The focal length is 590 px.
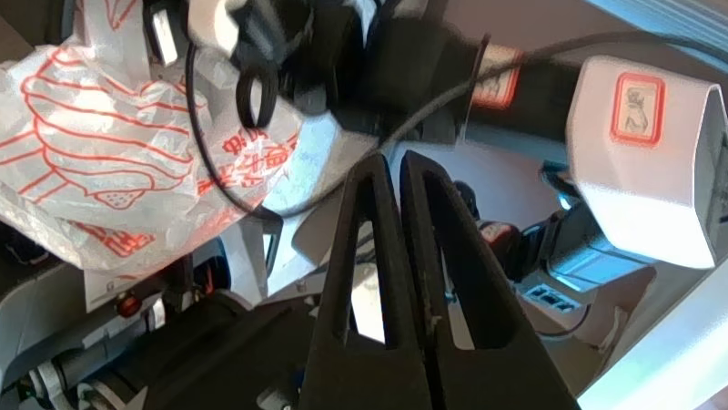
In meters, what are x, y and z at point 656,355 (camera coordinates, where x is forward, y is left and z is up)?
(0.850, -0.412, -0.213)

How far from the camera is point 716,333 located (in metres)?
0.769

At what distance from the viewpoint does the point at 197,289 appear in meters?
0.684

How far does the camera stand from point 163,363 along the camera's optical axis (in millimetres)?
560

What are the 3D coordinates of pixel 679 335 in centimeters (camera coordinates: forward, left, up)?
(80.7, -42.1, -17.5)

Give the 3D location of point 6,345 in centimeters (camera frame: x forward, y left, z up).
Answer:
(49.9, 30.9, -12.1)

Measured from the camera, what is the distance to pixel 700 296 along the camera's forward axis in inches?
29.98

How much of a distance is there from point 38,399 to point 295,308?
11.57 inches

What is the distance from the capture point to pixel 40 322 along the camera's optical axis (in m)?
0.516

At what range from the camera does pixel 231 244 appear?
715mm

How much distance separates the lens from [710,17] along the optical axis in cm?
67.5

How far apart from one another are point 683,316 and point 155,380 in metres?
0.663

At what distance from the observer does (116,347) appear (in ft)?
2.030

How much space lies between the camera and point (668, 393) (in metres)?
0.891
